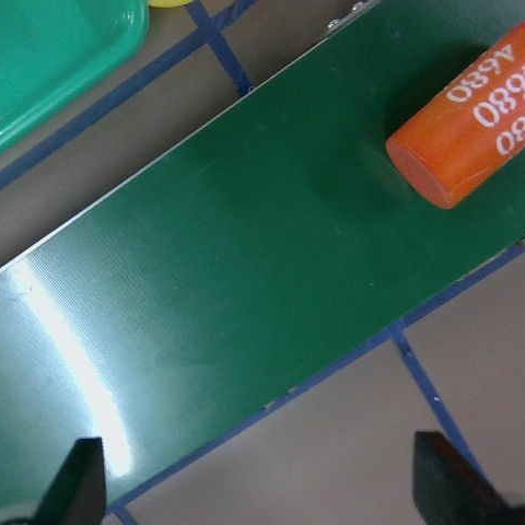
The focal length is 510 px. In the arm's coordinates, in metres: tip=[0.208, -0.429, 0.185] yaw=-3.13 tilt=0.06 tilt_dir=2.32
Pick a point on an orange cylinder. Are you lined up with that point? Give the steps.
Orange cylinder: pixel (505, 98)
Spot straight below the gripper: (230, 332)
Offset right in the picture ≈ 0.126 m
Offset up in the picture ≈ 0.117 m
Picture right, in the arm's axes = (cos(yaw), sin(yaw)) = (cos(-3.13), sin(-3.13)) = (-1.000, -0.012)
Picture up, in the arm's axes = (-sin(yaw), cos(yaw)) = (0.012, -1.000)
Move = offset right × picture right + offset up × picture up = 0.126 × (-1.000, -0.012) + 0.117 × (0.012, -1.000) = (-0.125, -0.119) m
Goal = tip + move = (0.208, -0.429) + (-0.125, -0.119) = (0.083, -0.548) m
Distance to move = √((-0.125)² + (-0.119)²) = 0.173 m
Lined up (within 0.02 m)? 0.173 ≥ 0.02, so no
